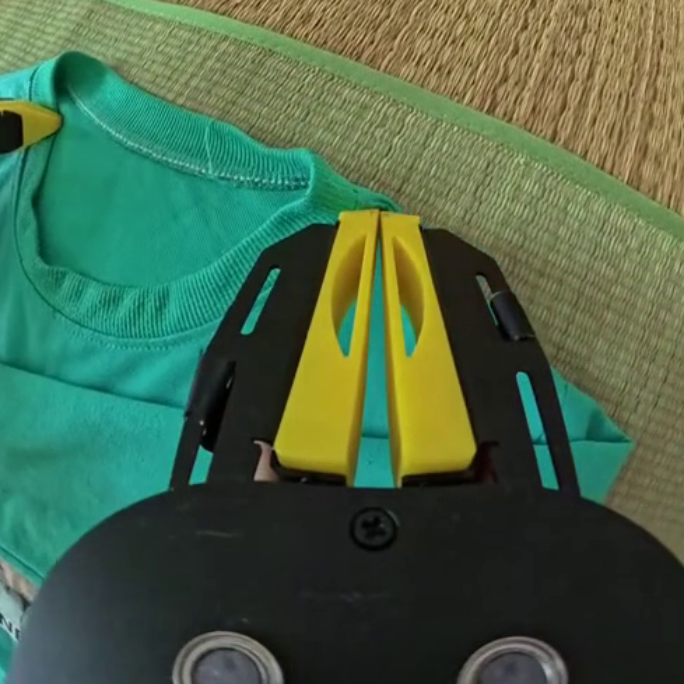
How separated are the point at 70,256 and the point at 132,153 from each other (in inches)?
3.36

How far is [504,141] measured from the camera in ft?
0.692

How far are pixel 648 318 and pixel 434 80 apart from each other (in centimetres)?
21.8

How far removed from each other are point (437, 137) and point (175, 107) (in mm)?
181

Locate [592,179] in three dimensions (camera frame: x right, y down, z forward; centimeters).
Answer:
(16.4, -9.7, 20.8)

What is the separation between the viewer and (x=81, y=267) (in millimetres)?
240

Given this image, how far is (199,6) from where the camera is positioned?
220mm

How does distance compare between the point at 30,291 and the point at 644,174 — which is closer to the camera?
the point at 644,174

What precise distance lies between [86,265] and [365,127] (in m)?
0.212

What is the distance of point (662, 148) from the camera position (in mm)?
198

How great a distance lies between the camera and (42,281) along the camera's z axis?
0.797 feet

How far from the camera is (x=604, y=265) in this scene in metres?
0.214

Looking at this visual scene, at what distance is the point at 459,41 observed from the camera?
0.206m

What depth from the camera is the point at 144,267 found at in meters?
0.235

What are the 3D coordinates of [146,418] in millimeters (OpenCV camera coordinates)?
(-128, 56, 249)

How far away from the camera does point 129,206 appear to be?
0.232 metres

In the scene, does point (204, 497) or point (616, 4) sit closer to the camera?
point (204, 497)

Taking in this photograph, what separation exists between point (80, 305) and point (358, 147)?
218 mm

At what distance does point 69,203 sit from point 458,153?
0.899 feet

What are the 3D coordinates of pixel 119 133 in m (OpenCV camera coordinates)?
(-0.161, -0.134, 0.226)

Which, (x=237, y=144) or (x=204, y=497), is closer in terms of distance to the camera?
(x=204, y=497)
